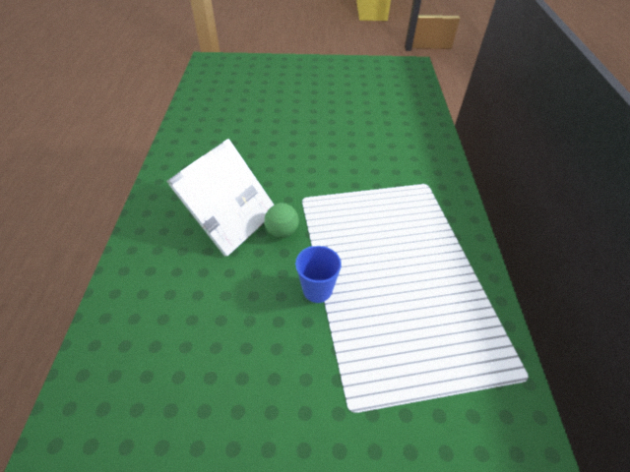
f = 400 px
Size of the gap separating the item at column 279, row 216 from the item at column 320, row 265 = 9.0 cm
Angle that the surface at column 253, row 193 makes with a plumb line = 42°
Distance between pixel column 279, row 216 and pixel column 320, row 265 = 12.3 cm
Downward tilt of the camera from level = 50°
